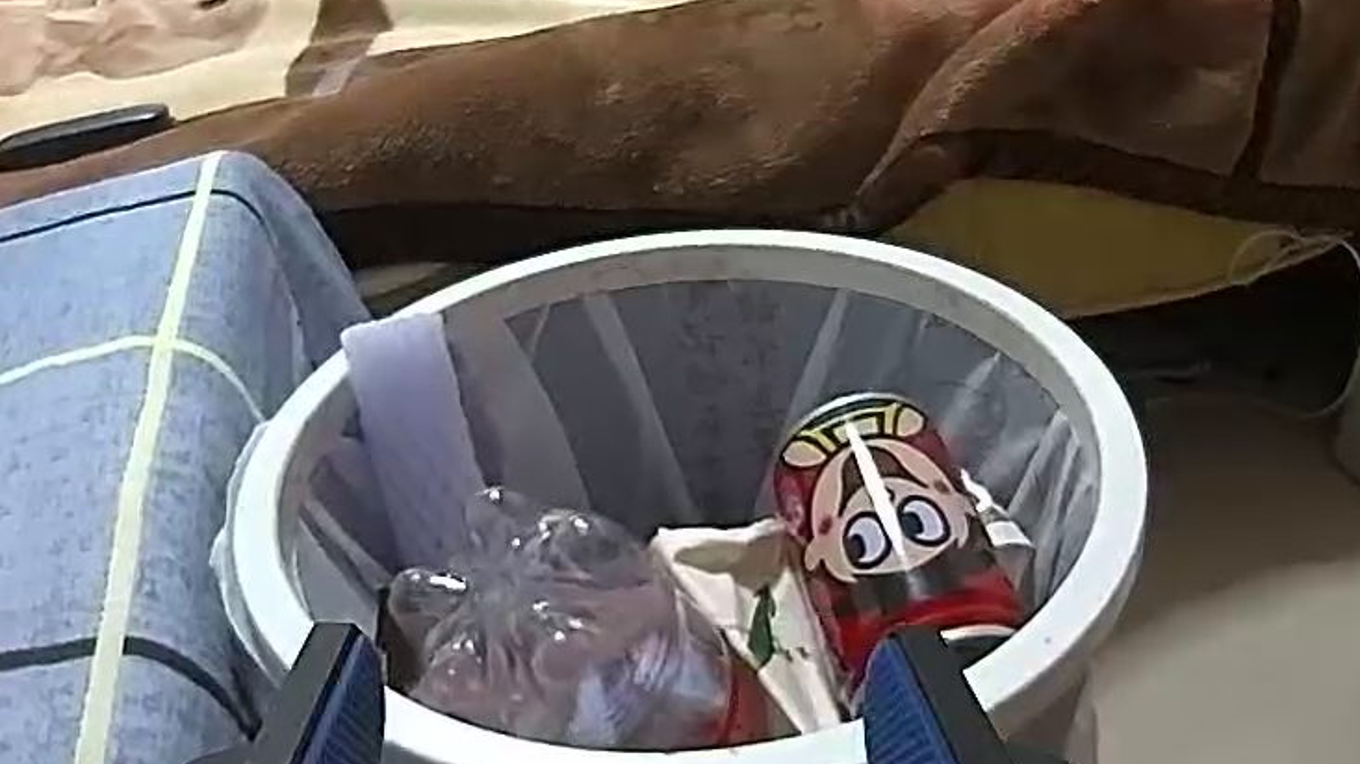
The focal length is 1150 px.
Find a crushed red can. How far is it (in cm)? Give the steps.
Pixel: (871, 492)
Opposite edges: (802, 566), (977, 499)
Size in the image = sqrt((977 - 802)^2 + (566 - 499)^2) = 187 px
Real size: about 4.8 cm
Distance = focal length * real size / size in the image = 1150 * 4.8 / 187 = 29.5 cm
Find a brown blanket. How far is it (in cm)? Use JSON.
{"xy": [1169, 8], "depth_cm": 76.9}
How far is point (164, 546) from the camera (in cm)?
29.0
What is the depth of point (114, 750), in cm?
22.6
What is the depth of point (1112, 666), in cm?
84.2
